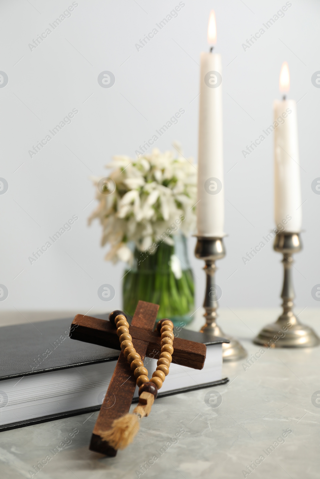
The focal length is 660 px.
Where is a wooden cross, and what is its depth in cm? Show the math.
Position in the image: (123, 367)
Edges: (89, 449), (157, 305)
Apparent size = √((157 − 89)² + (449 − 305)²) = 159 px
True size ≈ 12.8 cm
Distance from the camera = focal length × true size / apparent size = 660 × 12.8 / 159 = 53.1 cm
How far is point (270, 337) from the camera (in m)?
0.699
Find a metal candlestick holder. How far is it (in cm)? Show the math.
Position in the image: (210, 295)
Edges: (205, 237), (227, 359)
Apparent size = √((227 − 205)² + (359 − 237)²) = 124 px
True size ≈ 12.2 cm
Distance from the camera = focal length × true size / apparent size = 660 × 12.2 / 124 = 64.9 cm
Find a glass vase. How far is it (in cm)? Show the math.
Position in the image: (162, 281)
Edges: (159, 243), (165, 316)
Apparent size = √((165 − 159)² + (316 − 243)²) = 73 px
True size ≈ 8.3 cm
Distance from the camera = focal length × true size / apparent size = 660 × 8.3 / 73 = 75.0 cm
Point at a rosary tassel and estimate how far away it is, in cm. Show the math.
Position in the image: (128, 424)
Edges: (110, 445), (153, 394)
Apparent size = √((153 − 110)² + (445 − 394)²) = 67 px
True size ≈ 4.4 cm
Distance from the camera = focal length × true size / apparent size = 660 × 4.4 / 67 = 43.3 cm
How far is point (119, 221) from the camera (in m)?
0.739
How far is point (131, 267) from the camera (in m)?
0.753
